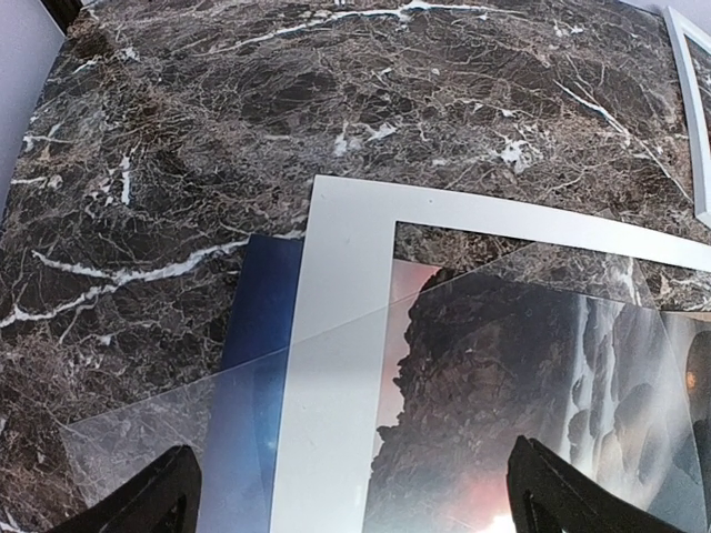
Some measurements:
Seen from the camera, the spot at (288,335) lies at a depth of 20.1cm.
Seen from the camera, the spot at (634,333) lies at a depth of 20.1cm.
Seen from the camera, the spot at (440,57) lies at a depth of 25.4cm.
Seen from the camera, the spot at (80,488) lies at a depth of 17.4cm.
